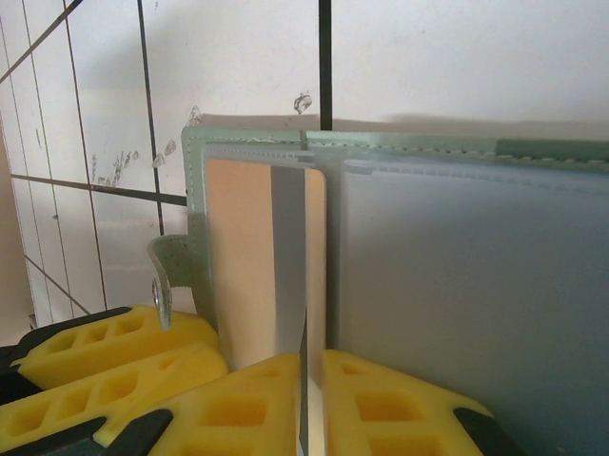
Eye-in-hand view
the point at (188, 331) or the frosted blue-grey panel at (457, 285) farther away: The point at (188, 331)
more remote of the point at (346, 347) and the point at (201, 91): The point at (201, 91)
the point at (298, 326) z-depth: 99 millimeters
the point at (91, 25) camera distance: 190 millimeters
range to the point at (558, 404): 60 millimeters
